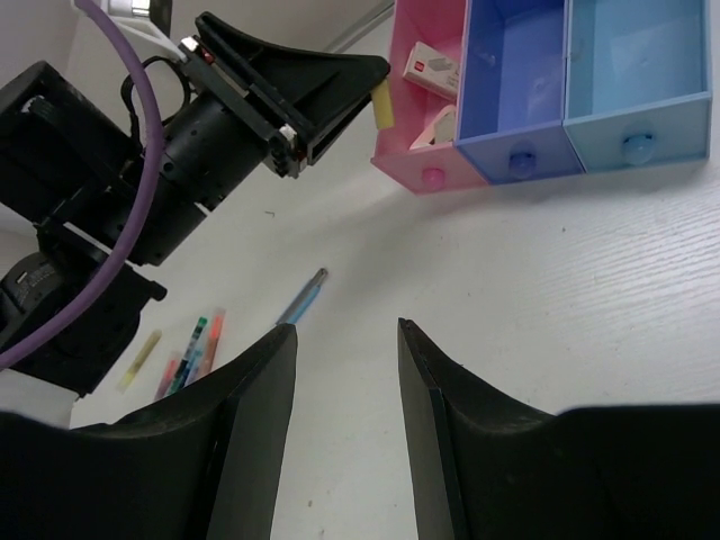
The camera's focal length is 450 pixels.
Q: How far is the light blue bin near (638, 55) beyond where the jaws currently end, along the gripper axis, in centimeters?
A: 25.0
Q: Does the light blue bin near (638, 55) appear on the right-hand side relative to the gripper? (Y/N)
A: Y
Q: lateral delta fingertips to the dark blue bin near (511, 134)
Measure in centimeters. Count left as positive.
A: -10.6
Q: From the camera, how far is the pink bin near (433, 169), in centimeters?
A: 36.3
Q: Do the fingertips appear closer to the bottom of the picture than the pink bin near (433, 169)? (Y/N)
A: Y
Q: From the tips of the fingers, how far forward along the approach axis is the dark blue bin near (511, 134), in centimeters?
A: 18.0
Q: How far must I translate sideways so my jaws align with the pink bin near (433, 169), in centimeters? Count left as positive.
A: -6.5
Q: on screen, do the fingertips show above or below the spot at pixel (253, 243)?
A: below
